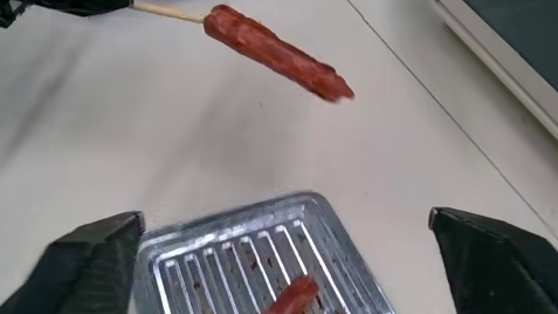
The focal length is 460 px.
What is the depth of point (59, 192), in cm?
33.6
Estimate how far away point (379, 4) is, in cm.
47.8
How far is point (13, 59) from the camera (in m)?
0.428
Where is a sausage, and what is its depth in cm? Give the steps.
Location: (226, 25)
Opposite edges: (208, 15), (353, 95)
Size in the image = √((353 - 208)² + (95 - 15)²) = 166 px
Real size ≈ 8.8 cm
Distance = focal length × real size / size in the image = 460 × 8.8 / 166 = 24.4 cm
